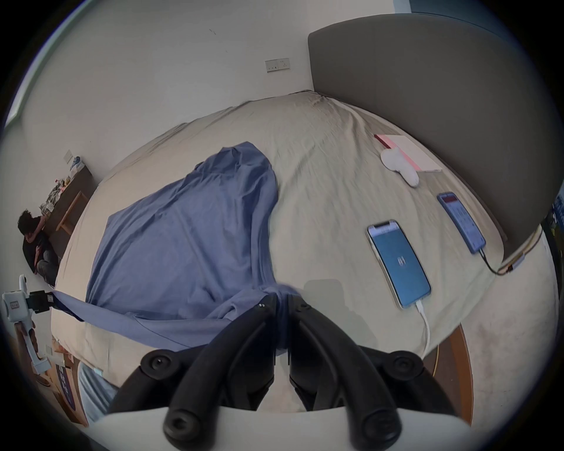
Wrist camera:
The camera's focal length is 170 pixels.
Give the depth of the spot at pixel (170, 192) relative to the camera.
Depth: 16.0 inches.

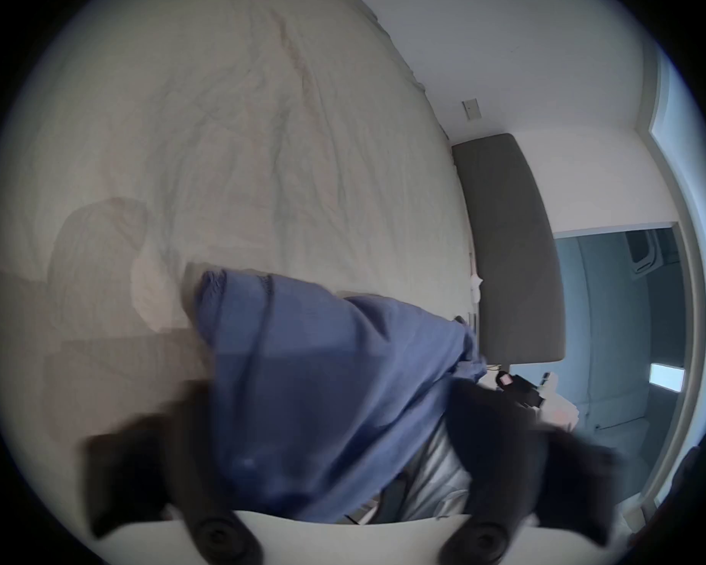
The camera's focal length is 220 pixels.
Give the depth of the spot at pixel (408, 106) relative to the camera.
Depth: 16.6 inches.

